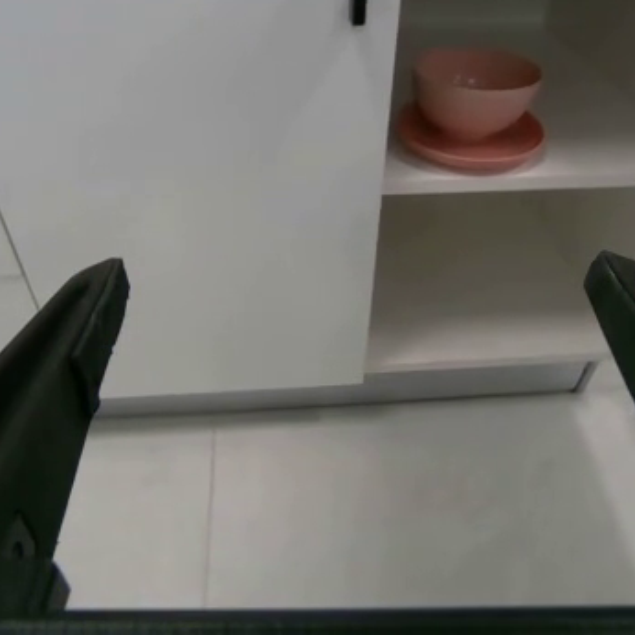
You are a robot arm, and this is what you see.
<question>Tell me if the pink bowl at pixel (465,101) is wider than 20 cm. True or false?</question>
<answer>false</answer>
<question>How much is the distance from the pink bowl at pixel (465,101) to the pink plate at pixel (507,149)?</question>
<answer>7.3 cm</answer>
